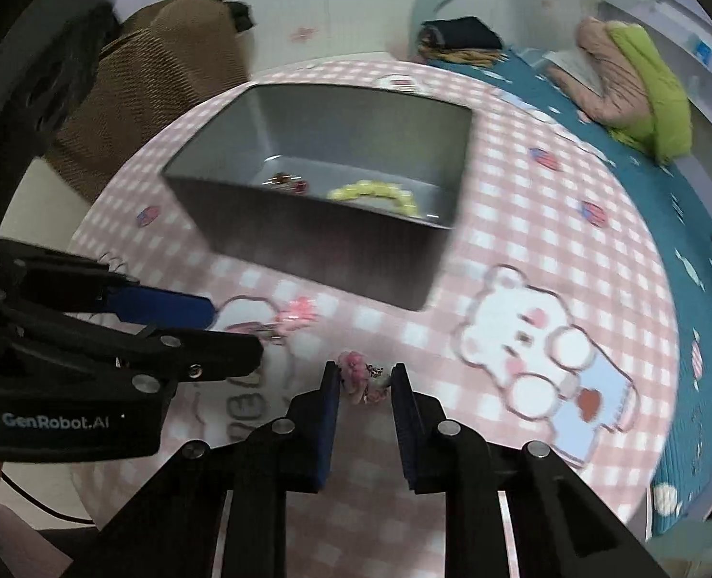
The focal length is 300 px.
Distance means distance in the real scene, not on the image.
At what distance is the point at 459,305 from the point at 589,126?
1.187 meters

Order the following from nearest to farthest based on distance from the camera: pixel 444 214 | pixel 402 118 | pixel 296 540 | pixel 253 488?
pixel 253 488
pixel 296 540
pixel 402 118
pixel 444 214

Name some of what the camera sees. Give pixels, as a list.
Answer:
- brown fabric seat [148,81]
- teal bedspread [653,201]

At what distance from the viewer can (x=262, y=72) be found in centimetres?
101.0

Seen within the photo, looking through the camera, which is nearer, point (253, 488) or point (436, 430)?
point (253, 488)

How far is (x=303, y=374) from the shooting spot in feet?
0.455

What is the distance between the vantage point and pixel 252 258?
0.536 ft

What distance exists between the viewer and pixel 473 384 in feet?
0.432

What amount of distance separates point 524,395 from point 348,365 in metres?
0.091

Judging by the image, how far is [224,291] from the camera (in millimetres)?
162

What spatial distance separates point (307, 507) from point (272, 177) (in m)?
0.208

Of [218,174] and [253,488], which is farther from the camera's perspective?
[218,174]

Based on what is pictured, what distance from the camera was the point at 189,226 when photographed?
18.8 centimetres

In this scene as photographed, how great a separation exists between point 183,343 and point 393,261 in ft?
0.272

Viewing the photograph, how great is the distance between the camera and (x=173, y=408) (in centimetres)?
13.1

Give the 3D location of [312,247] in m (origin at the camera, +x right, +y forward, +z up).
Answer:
(-0.019, 0.129, 0.018)

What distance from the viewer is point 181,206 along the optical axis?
0.136 m

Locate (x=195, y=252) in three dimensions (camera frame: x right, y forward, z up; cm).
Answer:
(-10.7, 17.7, 2.5)
